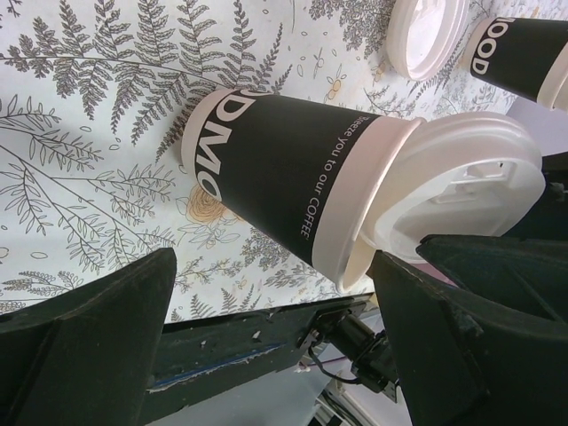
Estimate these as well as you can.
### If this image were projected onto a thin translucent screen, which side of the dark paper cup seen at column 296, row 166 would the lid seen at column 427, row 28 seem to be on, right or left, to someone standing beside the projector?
right

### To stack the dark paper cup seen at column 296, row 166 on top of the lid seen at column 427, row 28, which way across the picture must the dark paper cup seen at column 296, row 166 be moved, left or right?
right

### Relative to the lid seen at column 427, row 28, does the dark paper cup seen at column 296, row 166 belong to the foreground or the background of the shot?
the foreground

